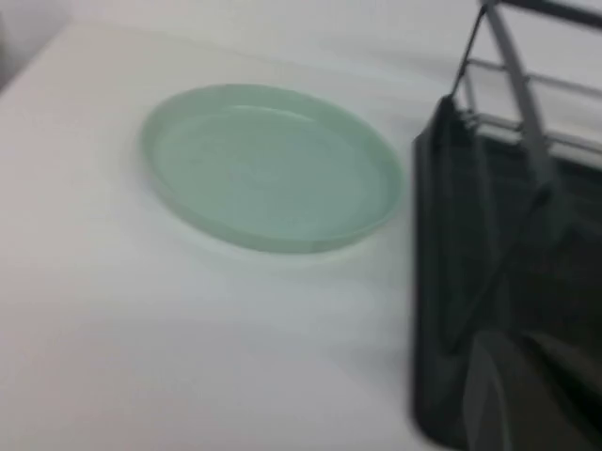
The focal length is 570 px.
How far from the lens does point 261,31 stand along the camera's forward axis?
0.56 metres

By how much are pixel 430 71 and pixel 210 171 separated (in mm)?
291

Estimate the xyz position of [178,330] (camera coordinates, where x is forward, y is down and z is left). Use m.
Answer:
(0.299, 0.048, 0.062)

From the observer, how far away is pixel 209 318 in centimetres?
31.0

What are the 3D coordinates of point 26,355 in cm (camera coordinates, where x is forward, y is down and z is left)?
(26.7, 5.5, 12.5)

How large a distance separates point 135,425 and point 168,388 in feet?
0.08

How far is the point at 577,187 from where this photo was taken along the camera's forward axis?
1.624 feet

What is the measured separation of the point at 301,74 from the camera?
1.883 ft

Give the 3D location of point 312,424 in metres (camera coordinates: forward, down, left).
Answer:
(0.276, 0.090, -0.007)

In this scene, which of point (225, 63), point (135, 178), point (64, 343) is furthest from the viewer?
point (225, 63)

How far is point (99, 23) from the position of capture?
1.798 feet

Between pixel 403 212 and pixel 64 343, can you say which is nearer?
pixel 64 343

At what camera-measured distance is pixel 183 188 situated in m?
0.39

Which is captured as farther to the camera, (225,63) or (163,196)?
(225,63)

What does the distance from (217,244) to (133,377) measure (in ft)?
0.35

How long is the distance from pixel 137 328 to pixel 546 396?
241 millimetres

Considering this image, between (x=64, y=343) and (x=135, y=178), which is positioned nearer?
(x=64, y=343)

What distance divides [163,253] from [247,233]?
0.180 feet

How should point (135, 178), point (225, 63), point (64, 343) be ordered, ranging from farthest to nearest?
point (225, 63) → point (135, 178) → point (64, 343)

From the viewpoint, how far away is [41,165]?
372 mm

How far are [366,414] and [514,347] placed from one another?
0.20m

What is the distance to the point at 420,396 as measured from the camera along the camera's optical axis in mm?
297

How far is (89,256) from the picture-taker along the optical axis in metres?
0.32
